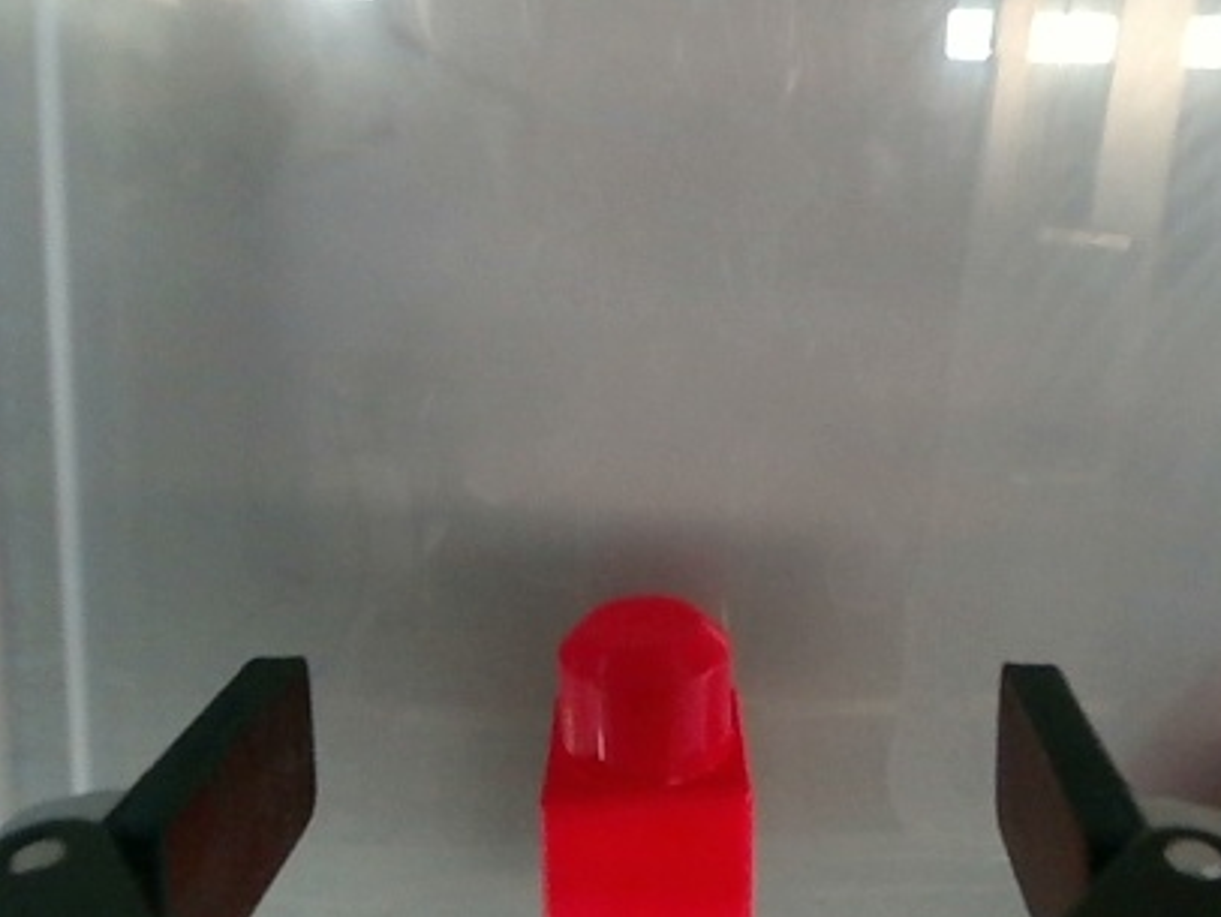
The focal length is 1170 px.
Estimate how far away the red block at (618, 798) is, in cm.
17.2
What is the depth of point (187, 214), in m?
0.18
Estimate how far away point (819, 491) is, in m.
0.20
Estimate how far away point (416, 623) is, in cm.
19.9
